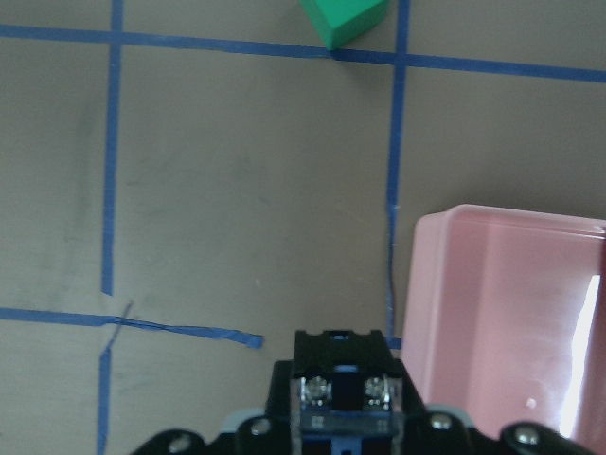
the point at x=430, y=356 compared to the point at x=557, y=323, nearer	The point at x=430, y=356.
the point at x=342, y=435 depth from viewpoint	0.11m.
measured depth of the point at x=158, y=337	0.38m.
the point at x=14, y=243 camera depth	0.37m.
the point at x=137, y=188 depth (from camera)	0.37m.
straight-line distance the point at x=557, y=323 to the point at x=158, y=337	0.34m.
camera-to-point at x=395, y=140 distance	0.37m.
